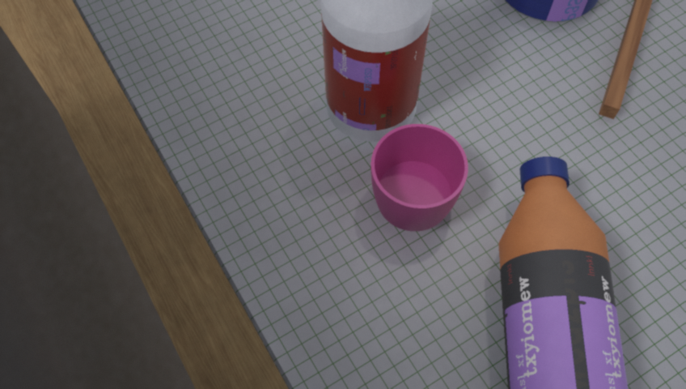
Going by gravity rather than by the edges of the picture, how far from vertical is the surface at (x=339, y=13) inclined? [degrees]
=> 31
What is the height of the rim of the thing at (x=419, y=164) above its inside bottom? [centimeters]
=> 3.9
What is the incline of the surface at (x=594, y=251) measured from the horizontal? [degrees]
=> 30
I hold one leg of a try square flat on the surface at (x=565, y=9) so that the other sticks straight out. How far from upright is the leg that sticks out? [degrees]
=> 90
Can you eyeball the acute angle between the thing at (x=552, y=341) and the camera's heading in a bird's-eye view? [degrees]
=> 3
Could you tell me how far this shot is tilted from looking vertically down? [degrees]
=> 27
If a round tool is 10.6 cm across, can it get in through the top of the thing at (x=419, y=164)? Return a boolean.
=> false
